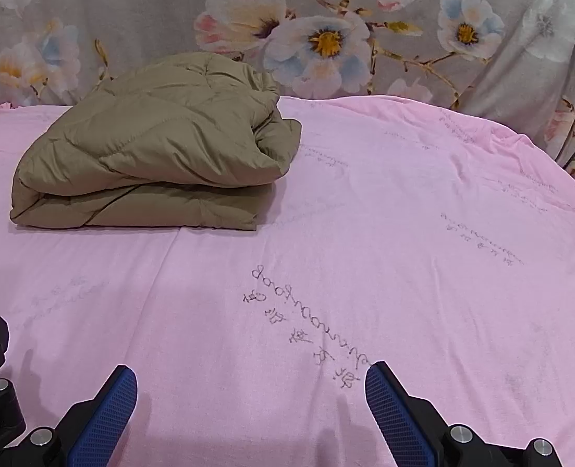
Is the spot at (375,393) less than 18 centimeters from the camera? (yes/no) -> yes
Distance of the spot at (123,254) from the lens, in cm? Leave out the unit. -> 21.8
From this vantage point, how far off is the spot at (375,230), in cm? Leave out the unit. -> 27.3
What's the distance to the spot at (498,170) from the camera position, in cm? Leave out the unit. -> 50.3
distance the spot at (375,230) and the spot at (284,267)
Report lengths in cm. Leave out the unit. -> 9.7
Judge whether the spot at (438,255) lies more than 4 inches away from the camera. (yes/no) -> yes
